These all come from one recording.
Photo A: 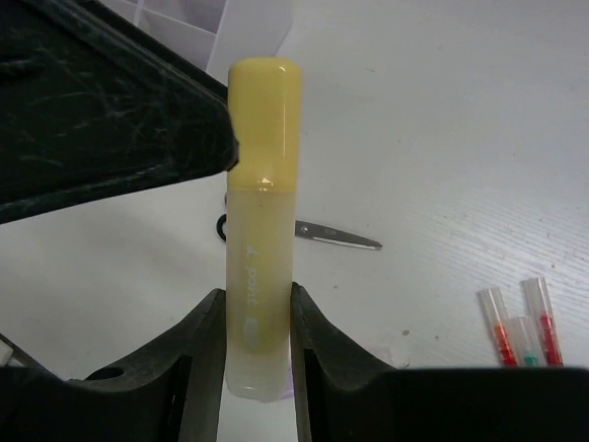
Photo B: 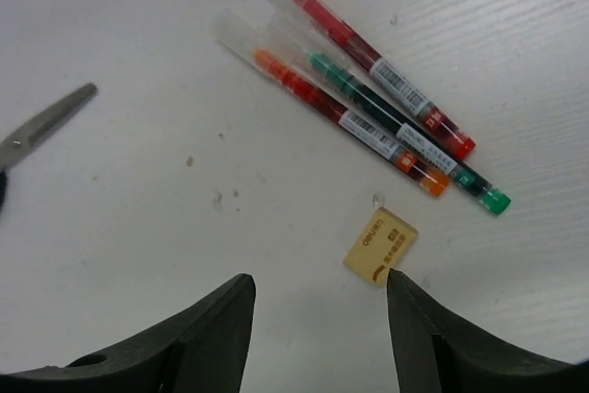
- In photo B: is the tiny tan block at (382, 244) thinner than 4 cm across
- yes
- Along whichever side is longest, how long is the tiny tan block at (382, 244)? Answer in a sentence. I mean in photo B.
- The longest visible dimension of the tiny tan block at (382, 244) is 3.4 cm.
